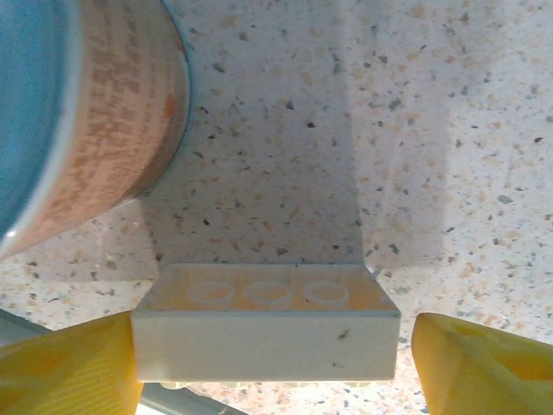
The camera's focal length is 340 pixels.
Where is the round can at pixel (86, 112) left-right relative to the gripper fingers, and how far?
Roughly 1.0 inches left.
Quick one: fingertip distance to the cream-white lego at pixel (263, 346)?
About 0.6 inches straight-line.
